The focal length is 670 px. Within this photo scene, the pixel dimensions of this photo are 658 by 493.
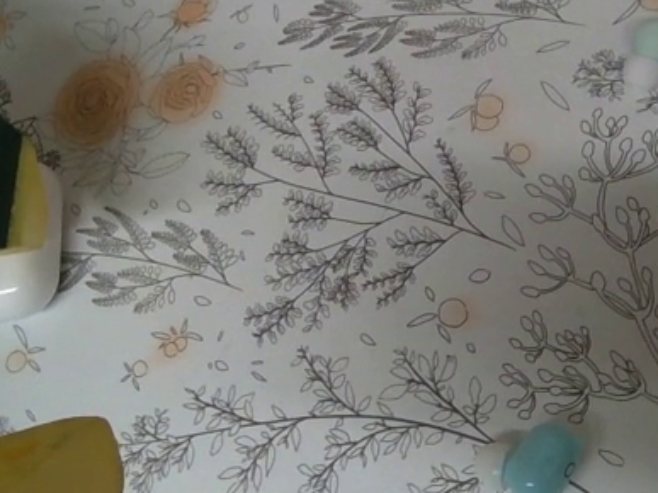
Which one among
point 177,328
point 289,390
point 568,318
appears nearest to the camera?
point 568,318

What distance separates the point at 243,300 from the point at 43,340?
3.14 inches

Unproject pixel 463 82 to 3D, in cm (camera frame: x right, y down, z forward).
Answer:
(4.6, -5.6, 22.0)

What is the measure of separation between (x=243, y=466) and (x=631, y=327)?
0.404 ft

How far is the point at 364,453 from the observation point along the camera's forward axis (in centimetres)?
20.0

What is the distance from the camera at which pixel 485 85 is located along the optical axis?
8.52 inches

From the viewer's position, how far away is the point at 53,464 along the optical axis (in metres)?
0.09

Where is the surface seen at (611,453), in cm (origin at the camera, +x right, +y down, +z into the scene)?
(7.6, 5.5, 17.4)

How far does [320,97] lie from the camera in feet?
0.79

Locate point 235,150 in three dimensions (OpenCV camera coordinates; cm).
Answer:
(-3.4, -3.5, 24.7)

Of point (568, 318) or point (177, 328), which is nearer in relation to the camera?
point (568, 318)

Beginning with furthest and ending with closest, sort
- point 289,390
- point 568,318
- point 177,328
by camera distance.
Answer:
1. point 177,328
2. point 289,390
3. point 568,318

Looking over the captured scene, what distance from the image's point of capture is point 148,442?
0.23 meters

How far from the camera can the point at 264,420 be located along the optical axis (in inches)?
8.44

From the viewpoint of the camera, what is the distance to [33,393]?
25.0 cm

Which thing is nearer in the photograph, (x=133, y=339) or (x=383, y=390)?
(x=383, y=390)

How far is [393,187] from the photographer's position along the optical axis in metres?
0.22

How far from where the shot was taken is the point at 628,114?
19.6 cm

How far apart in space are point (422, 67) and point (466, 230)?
63 mm

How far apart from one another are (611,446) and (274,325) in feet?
0.35

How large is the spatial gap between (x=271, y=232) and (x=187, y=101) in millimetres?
69

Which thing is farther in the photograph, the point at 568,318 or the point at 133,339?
the point at 133,339

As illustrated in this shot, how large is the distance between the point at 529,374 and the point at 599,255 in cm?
4.0
